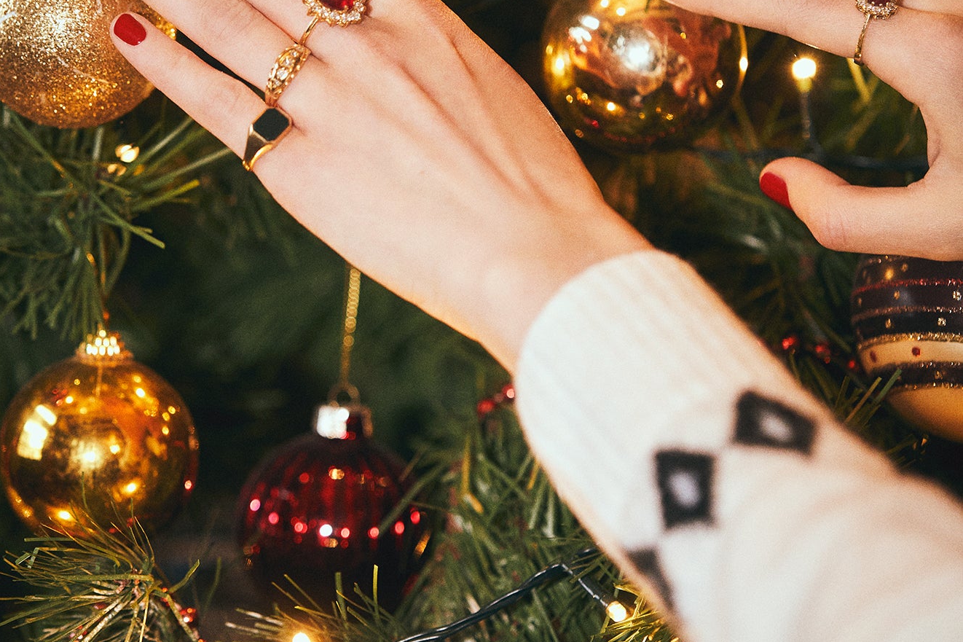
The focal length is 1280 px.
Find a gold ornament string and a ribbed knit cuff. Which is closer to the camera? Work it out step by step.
Gold ornament string: pixel (348, 335), depth ≈ 57.8 cm
Ribbed knit cuff: pixel (635, 383), depth ≈ 38.3 cm
Comparison: 38.3 < 57.8
Closer: ribbed knit cuff
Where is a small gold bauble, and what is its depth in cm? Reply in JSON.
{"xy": [53, 22], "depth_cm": 45.9}
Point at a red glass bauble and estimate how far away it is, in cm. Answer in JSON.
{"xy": [331, 514], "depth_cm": 51.5}
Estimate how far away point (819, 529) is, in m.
0.360
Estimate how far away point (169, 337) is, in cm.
71.0
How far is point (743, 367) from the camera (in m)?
0.387
